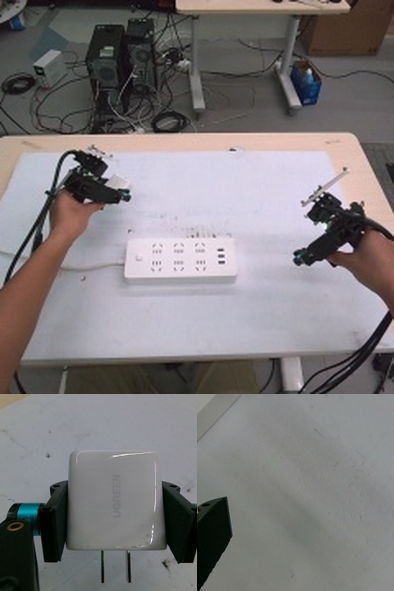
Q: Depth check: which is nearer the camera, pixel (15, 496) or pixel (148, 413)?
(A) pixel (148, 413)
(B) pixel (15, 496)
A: B
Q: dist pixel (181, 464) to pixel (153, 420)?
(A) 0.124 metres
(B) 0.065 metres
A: B
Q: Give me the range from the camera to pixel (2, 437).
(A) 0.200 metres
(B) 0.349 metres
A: A
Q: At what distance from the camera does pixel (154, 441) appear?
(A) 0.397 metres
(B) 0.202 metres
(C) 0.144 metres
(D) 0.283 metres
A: B
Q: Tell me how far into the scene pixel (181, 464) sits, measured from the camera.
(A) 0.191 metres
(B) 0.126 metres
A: A
